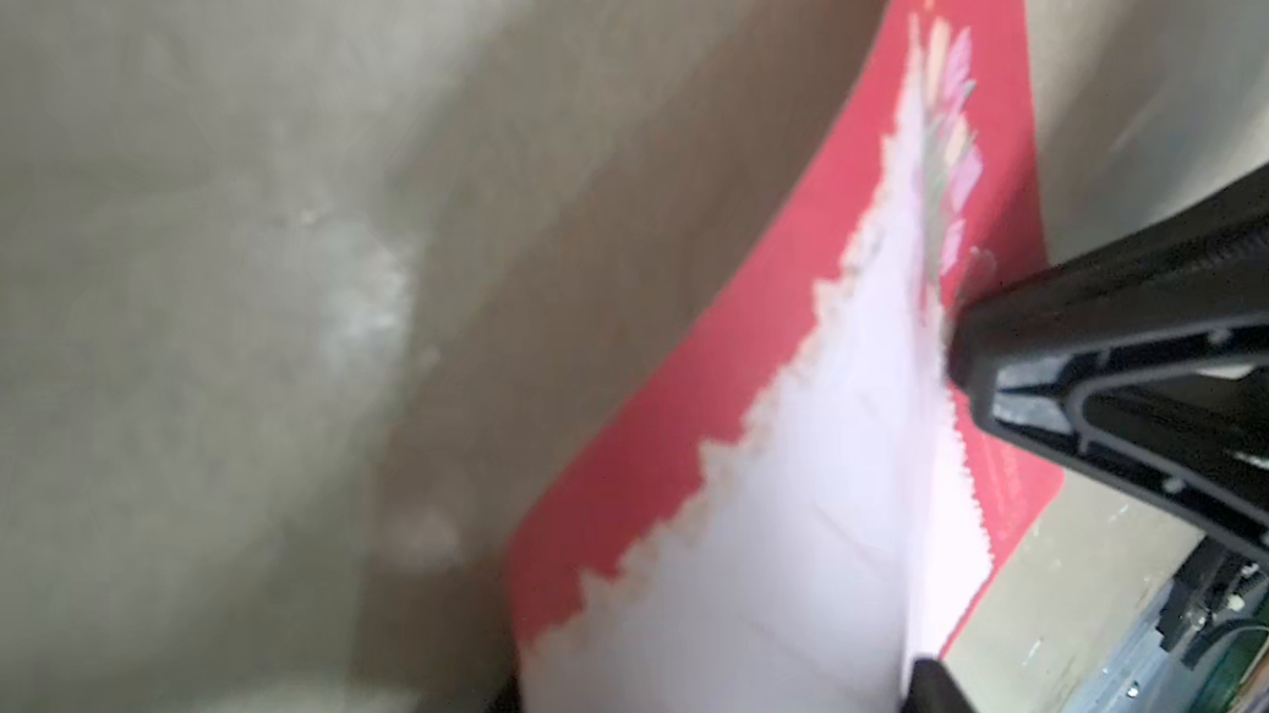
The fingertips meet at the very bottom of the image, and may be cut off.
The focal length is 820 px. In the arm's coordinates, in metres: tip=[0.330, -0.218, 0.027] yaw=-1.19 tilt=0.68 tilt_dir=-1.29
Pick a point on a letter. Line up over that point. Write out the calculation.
Letter: at (747, 566)
Spot straight below the gripper: (722, 709)
Gap right in the image ≈ -0.001 m
Gap up in the image ≈ 0.027 m
Image right, in the arm's axes = (cos(yaw), sin(yaw)) = (cos(-1.19), sin(-1.19)) = (0.372, -0.928)
Image up, in the arm's axes = (-sin(yaw), cos(yaw)) = (0.928, 0.372)
Move = gap right × image right + gap up × image up = -0.001 × (0.372, -0.928) + 0.027 × (0.928, 0.372) = (0.025, 0.011) m
Target = tip + move = (0.330, -0.218) + (0.025, 0.011) = (0.355, -0.207) m
Length of the move = √(0.025² + 0.011²) = 0.027 m
Lined up to begin with (within 0.02 m)? 0.027 ≥ 0.02, so no
